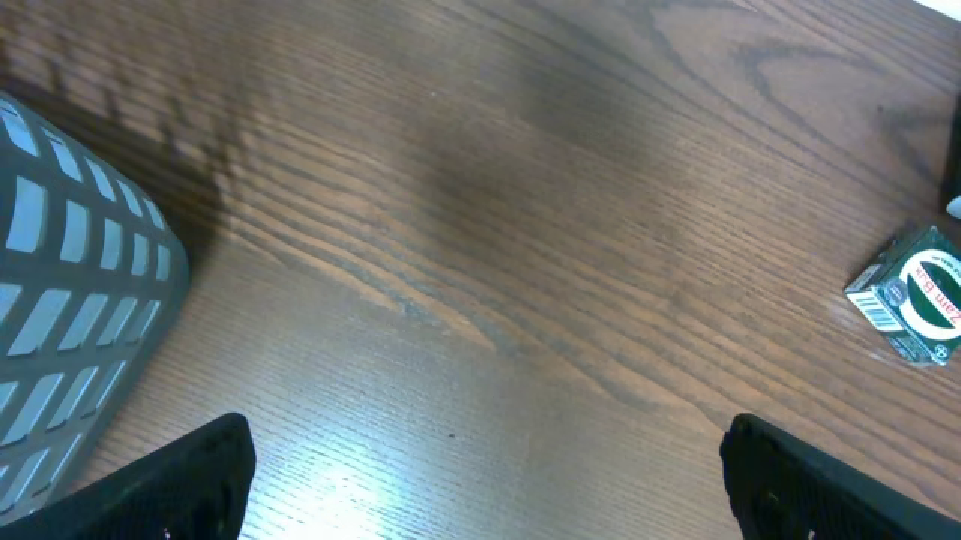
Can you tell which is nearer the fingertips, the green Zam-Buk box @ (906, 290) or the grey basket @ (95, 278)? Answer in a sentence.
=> That's the grey basket.
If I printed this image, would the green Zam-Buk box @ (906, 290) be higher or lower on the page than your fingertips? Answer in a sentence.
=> In the image, the green Zam-Buk box @ (906, 290) appears higher than the fingertips.
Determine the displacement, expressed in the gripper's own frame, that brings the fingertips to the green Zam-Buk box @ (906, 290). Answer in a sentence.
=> It's 10.3 inches right, 2.8 inches down and 7.6 inches forward.
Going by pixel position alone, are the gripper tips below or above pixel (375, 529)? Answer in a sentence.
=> In the shot, the gripper tips are above pixel (375, 529).
